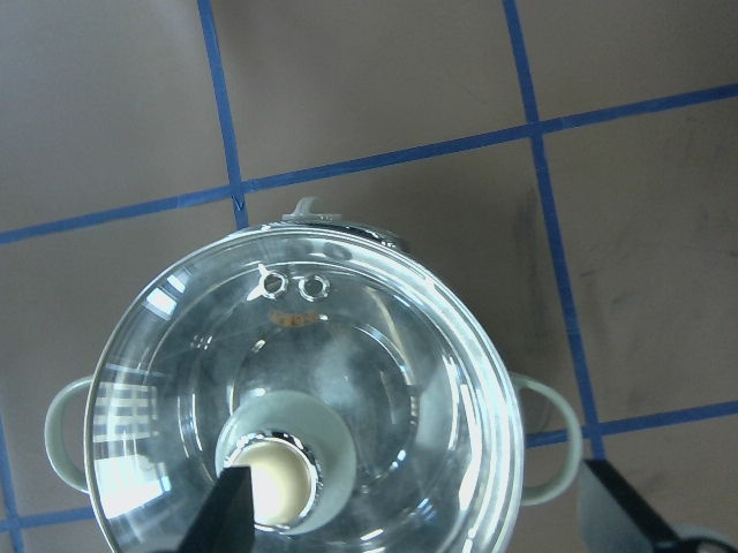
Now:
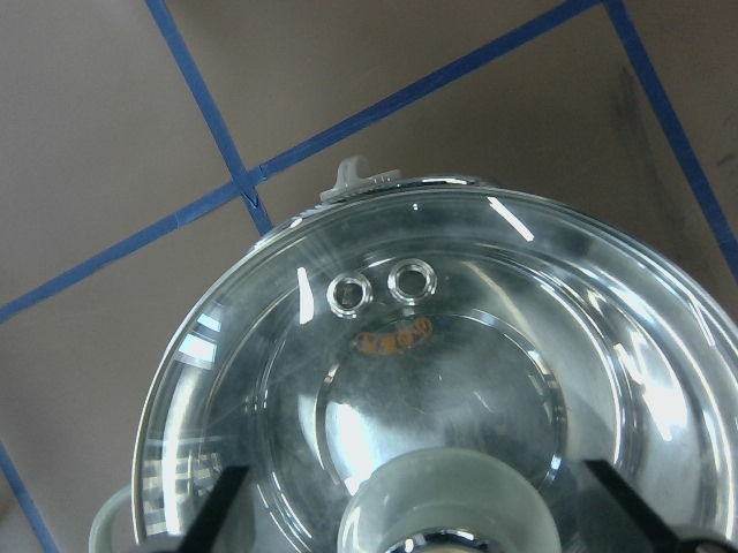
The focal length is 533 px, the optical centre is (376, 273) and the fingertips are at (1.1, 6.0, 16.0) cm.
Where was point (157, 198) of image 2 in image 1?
[167, 182]
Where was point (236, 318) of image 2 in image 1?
[199, 281]
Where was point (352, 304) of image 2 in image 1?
[273, 290]
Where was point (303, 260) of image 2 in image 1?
[253, 255]
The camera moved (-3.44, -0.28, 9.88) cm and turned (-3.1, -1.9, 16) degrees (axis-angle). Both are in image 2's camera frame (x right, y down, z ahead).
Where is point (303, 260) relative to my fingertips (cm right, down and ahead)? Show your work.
Match in image 1: (253, 255)
Lens distortion: small
With the camera's turn undone = (253, 255) rotated by (3.1, 1.9, -16) degrees = (267, 259)
Disparity in x = 267 - 303 = -36 px
Pixels from centre = 267 - 376 = -109 px
Depth = (focal length * move right - pixels from centre * move ahead) / disparity = (533 * (-3.44) - (-109) * 9.88) / (-36) = (-1833.52 - (-1076.92)) / (-36) = -756.6 / (-36) = 21.0 cm
Right of the camera = (x - centre x) * depth / focal length = (303 - 376) * 21.0 / 533 = -2.9 cm
Down from the camera = (y - centre y) * depth / focal length = (260 - 273) * 21.0 / 533 = -0.5 cm
Offset = (right, down, depth) - fingertips = (-2.9, -0.5, 21.0) - (1.1, 6.0, 16.0) = (-4.0, -6.5, 5.0) cm
Is that point where the fingertips would close? no
